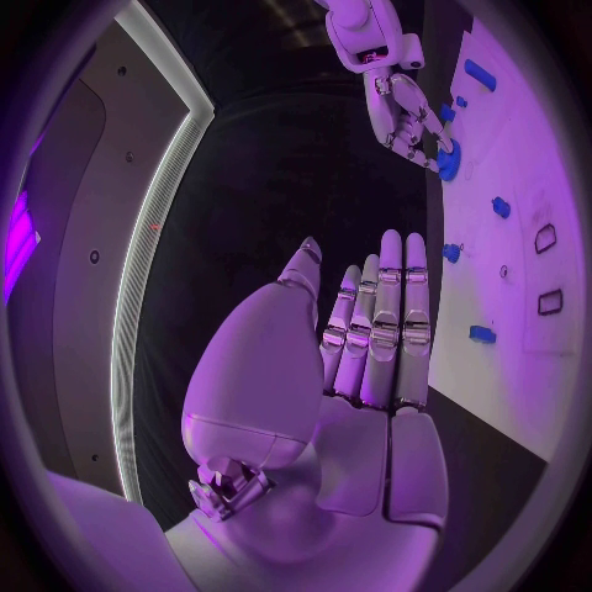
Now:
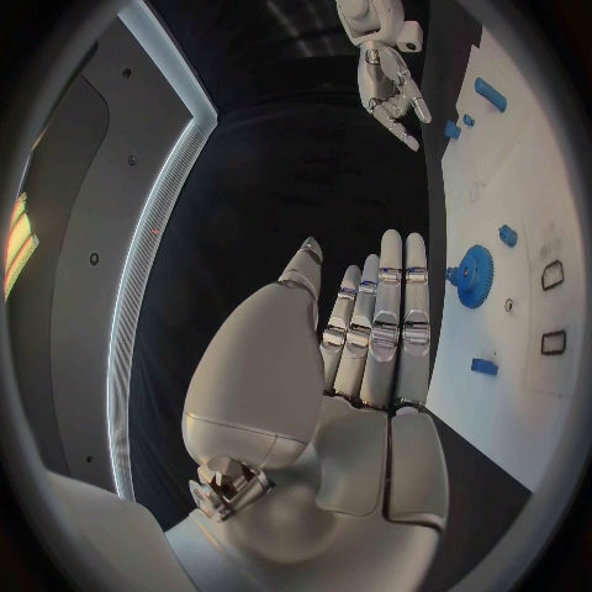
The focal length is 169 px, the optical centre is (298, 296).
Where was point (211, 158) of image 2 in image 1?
[209, 151]
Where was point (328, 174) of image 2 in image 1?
[326, 163]
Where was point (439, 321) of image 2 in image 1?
[437, 297]
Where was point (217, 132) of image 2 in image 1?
[214, 125]
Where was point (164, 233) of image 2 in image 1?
[164, 228]
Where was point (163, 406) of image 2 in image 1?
[166, 399]
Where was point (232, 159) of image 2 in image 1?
[230, 152]
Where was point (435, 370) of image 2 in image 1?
[435, 345]
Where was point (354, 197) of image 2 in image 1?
[352, 185]
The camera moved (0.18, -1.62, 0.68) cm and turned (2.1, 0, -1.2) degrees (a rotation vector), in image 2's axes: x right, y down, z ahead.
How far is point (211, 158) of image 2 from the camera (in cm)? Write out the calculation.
Same point in image 1: (209, 151)
Lens distortion: too large to triangulate
Depth: about 98.4 cm
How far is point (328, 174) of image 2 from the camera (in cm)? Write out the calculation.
Same point in image 1: (326, 163)
Lens distortion: too large to triangulate
Depth: about 66.2 cm
